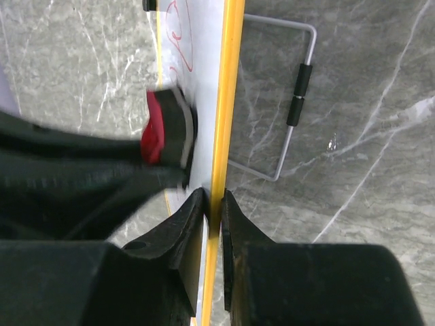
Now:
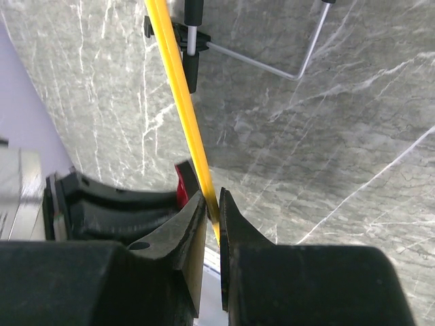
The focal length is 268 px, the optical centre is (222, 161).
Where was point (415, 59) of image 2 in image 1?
[321, 157]
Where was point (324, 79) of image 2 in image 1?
[263, 165]
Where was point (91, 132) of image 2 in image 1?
hidden
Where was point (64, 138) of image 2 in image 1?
hidden
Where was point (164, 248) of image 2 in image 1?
on the gripper
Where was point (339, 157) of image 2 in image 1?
[282, 226]
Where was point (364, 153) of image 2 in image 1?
[300, 224]
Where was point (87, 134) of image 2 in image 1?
hidden
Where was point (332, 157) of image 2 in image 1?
[277, 226]
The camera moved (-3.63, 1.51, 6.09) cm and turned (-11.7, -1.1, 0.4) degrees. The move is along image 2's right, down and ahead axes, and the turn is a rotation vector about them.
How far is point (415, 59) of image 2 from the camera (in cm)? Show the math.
Match in image 1: (321, 157)
Lens distortion: small
With the camera's turn undone = (321, 157) rotated by (11.7, 1.1, -0.4) degrees = (329, 100)
Disparity in x = 329 - 415 = -86 px
Pixels from centre = 329 - 222 = 107 px
Depth = (focal length · move right - pixels from centre · move ahead) / disparity = (268 · (-3.63) - 107 · 6.09) / (-86) = (-972.84 - 651.63) / (-86) = -1624.47 / (-86) = 18.9 cm
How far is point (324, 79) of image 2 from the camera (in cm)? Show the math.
Match in image 1: (263, 165)
Lens distortion: small
With the camera's turn undone = (263, 165) rotated by (11.7, 1.1, -0.4) degrees = (269, 109)
Disparity in x = 269 - 324 = -55 px
Pixels from centre = 269 - 222 = 47 px
Depth = (focal length · move right - pixels from centre · move ahead) / disparity = (268 · (-3.63) - 47 · 6.09) / (-55) = (-972.84 - 286.23) / (-55) = -1259.07 / (-55) = 22.9 cm
